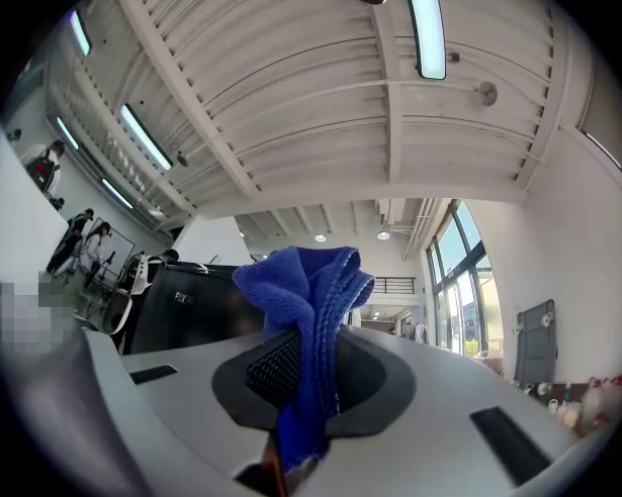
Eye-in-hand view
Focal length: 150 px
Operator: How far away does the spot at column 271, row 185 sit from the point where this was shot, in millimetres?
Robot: I'd say 2180 millimetres.
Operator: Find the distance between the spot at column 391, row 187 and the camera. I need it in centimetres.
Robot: 151.8 centimetres.
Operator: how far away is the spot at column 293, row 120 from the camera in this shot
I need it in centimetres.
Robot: About 133.0 centimetres.
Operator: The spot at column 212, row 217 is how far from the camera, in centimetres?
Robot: The camera is 277.4 centimetres from the spot at column 212, row 217.
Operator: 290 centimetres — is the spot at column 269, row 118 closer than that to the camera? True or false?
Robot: true
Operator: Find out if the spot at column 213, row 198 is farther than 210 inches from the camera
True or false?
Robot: false
